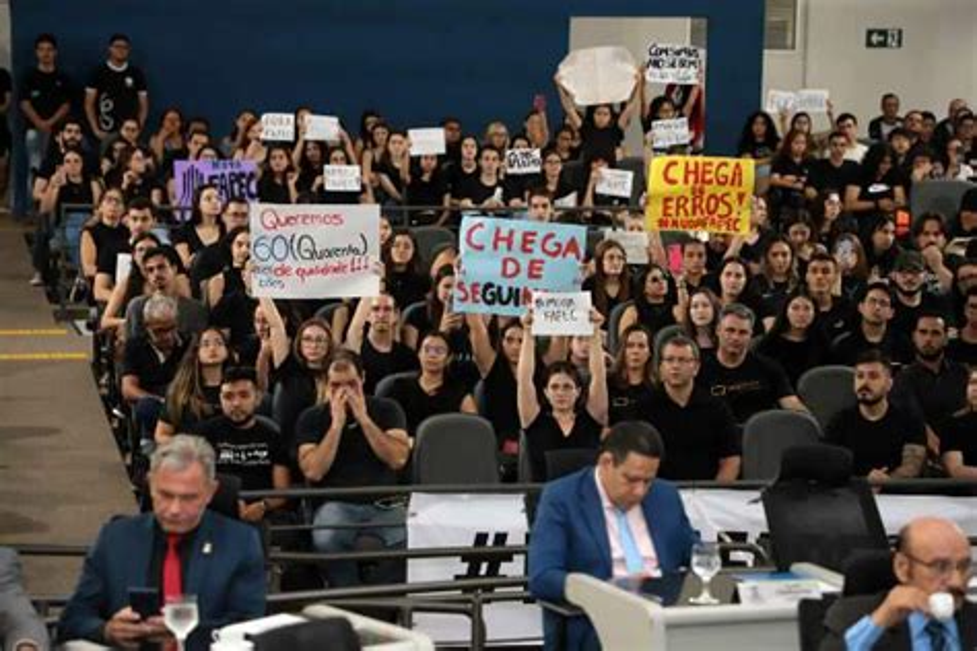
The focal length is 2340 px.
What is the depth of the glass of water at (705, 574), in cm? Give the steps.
Edges: (707, 540), (703, 605)
Physical span ≈ 26.9 cm
Span in pixels = √((707 − 703)² + (605 − 540)²) = 65 px
Distance = focal length × physical span / span in pixels = 2340 × 26.9 / 65 = 968.4 cm
